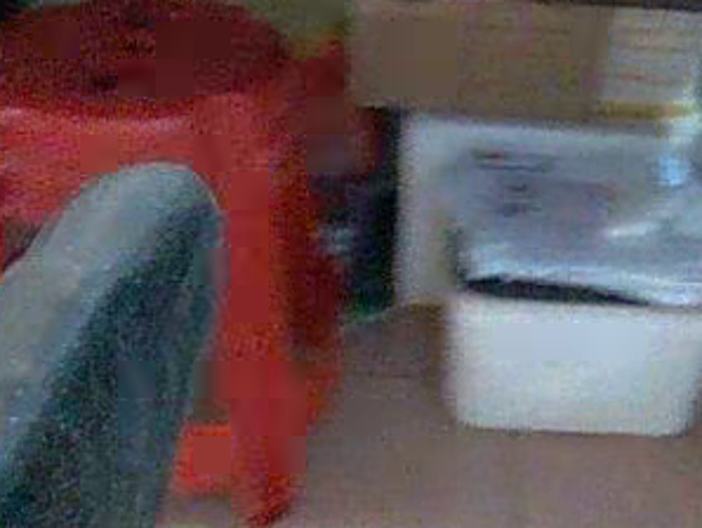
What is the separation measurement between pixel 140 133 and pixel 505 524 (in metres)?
0.560

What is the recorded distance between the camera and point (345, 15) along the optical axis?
108.1 cm

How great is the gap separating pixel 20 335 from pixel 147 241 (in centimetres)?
1.6

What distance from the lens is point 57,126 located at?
80.6 centimetres

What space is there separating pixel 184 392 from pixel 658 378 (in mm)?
1027

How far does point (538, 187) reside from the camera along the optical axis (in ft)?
3.473

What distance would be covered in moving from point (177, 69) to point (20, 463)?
82.5 centimetres

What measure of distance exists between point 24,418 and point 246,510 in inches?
38.55

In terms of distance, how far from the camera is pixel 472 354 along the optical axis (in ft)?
3.449

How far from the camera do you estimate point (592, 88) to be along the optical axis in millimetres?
1106

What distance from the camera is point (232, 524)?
3.412ft

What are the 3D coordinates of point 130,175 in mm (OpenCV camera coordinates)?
(-21, -9, 95)

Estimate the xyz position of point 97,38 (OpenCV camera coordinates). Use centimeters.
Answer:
(-23.1, -21.0, 89.9)

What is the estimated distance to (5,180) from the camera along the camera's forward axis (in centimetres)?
84.2

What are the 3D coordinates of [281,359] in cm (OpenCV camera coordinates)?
(-6.2, 8.8, 93.3)

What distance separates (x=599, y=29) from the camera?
106.1 centimetres

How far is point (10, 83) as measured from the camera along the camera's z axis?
841mm
